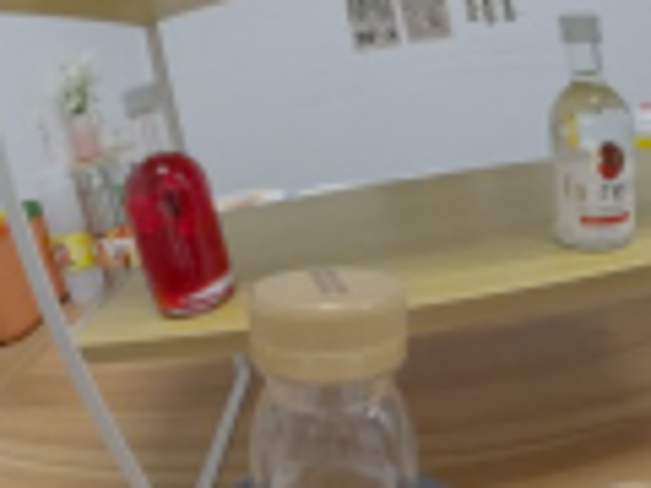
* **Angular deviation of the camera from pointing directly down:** 70°
